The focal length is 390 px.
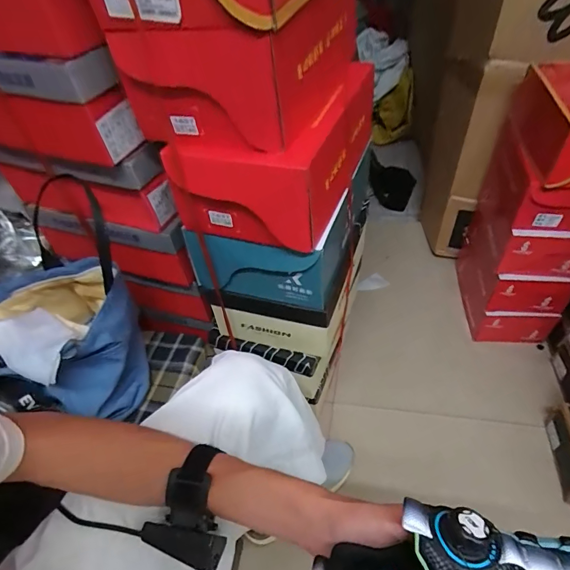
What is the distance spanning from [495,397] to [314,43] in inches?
33.86

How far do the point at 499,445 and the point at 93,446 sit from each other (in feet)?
2.959

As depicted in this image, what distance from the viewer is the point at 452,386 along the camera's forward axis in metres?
0.975

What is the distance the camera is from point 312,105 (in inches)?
19.38

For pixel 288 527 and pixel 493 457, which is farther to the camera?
pixel 493 457

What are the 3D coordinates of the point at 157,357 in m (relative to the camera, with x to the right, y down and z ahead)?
(-0.254, 0.153, 0.767)

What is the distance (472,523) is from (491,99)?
3.529 feet

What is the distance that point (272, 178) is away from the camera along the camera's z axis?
46.5cm

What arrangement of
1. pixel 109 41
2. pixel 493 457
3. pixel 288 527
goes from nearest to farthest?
pixel 288 527 < pixel 109 41 < pixel 493 457

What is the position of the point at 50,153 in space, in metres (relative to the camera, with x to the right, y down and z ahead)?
(-0.340, -0.182, 0.614)

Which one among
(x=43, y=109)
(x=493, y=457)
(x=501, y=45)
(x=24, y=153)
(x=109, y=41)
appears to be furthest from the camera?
(x=501, y=45)

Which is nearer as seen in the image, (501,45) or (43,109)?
(43,109)

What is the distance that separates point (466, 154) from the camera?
1.140 m

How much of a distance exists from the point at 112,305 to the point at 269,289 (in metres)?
0.239

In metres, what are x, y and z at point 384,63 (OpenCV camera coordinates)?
(0.389, -0.831, 1.665)

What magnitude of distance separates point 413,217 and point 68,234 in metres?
1.199

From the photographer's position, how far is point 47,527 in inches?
13.85

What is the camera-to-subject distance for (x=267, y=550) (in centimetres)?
75.5

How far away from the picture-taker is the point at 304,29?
0.456 meters

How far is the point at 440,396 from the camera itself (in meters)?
0.965

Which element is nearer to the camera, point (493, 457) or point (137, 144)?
point (137, 144)

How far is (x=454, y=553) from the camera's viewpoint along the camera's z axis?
0.205 m

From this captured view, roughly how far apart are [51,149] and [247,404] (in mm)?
481
